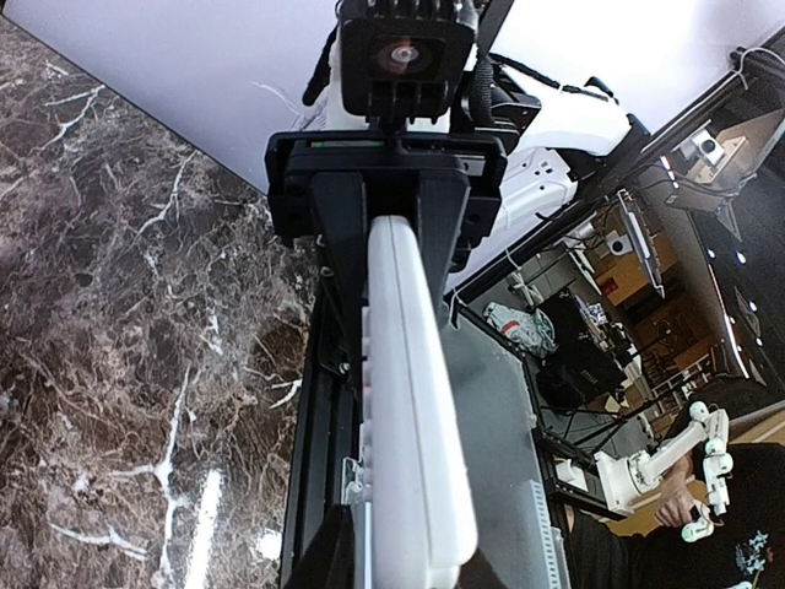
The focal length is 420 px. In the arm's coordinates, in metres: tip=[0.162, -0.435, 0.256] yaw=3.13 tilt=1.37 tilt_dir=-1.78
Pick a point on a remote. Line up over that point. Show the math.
Remote: at (411, 405)
Where the gripper would land: (143, 580)
Offset right in the image ≈ -0.022 m (as if seen from straight overhead; perspective puts the point's pixel right of the landing spot)
Offset up in the image ≈ 0.009 m
Image right, in the arm's axes = (cos(yaw), sin(yaw)) = (cos(3.13), sin(3.13)) = (-1.000, 0.012)
Image up, in the arm's axes = (-sin(yaw), cos(yaw)) = (-0.012, -1.000)
Move = offset right × image right + offset up × image up = -0.022 × (-1.000, 0.012) + 0.009 × (-0.012, -1.000) = (0.022, -0.009) m
New position = tip + move = (0.162, -0.435) + (0.022, -0.009) = (0.184, -0.444) m
Distance to move = √(0.022² + (-0.009)²) = 0.024 m
Lined up before the move (within 0.02 m)? 0.024 ≥ 0.02, so no
